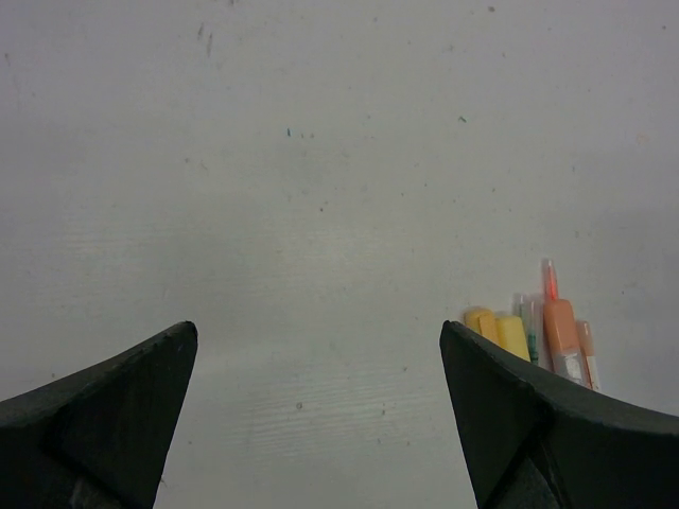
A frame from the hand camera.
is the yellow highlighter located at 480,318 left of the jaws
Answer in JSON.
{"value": false}
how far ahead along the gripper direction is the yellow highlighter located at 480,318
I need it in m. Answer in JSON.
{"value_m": 0.103}
